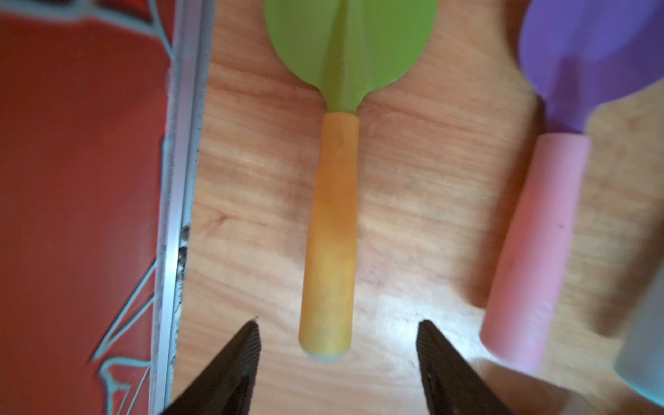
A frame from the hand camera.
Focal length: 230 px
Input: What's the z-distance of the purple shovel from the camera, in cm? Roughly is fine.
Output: 10 centimeters
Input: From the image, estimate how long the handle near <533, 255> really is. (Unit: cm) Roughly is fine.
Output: 10 centimeters
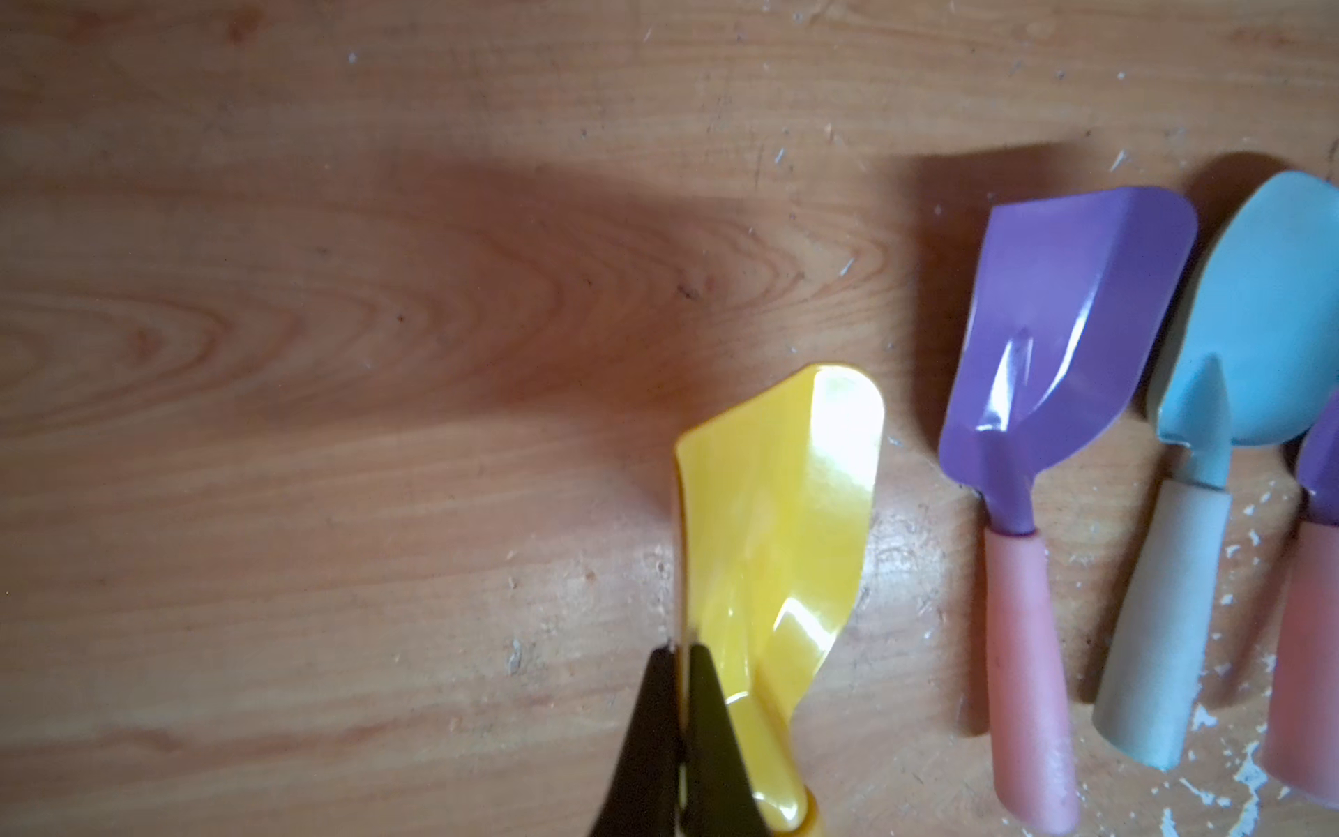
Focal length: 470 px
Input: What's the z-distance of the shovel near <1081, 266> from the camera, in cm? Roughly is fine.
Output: 14 centimeters
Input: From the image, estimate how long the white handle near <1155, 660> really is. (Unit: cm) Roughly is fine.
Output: 10 centimeters
